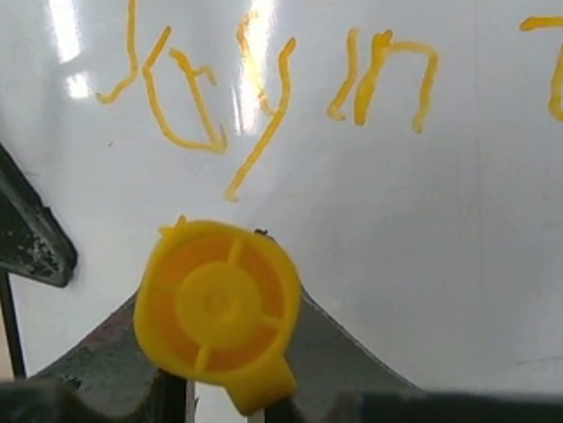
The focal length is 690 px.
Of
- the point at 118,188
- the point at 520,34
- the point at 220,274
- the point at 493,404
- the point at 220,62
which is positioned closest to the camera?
the point at 493,404

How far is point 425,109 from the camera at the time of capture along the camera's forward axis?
0.574ft

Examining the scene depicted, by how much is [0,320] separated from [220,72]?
0.719 feet

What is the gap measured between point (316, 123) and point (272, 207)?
1.14 inches

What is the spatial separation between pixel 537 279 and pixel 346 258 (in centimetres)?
5.0

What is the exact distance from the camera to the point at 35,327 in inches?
9.75

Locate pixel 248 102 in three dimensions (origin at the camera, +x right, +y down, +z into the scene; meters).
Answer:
(-0.009, -0.031, 0.191)

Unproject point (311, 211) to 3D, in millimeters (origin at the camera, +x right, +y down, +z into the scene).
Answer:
(8, 0, 195)

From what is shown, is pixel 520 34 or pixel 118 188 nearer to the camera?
pixel 520 34

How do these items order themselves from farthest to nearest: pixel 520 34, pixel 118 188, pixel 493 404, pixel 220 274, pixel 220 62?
pixel 118 188
pixel 220 62
pixel 520 34
pixel 220 274
pixel 493 404

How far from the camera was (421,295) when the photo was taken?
19.2cm

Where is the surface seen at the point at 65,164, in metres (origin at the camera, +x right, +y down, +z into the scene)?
(-0.070, -0.015, 0.219)

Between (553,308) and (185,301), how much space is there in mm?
133

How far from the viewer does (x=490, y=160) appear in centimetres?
17.4

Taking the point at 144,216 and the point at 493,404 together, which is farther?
the point at 144,216

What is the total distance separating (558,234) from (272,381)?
12.2 centimetres

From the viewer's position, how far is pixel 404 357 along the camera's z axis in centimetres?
20.0

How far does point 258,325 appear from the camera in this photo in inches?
3.05

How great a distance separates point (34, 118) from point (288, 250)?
93 mm

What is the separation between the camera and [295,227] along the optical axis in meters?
0.199

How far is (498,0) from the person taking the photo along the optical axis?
0.161 meters

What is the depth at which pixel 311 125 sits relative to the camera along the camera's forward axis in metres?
0.187

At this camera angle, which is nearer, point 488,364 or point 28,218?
point 488,364
